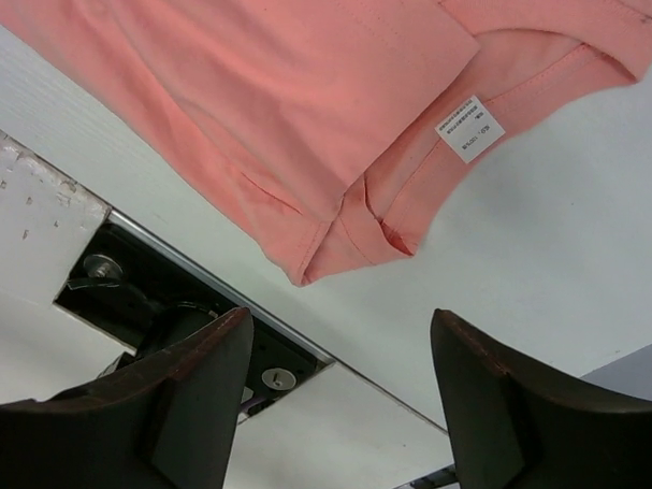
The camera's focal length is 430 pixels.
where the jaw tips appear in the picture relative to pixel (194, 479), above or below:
above
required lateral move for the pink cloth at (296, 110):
left
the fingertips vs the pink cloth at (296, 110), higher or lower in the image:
lower
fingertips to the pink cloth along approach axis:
131 millimetres
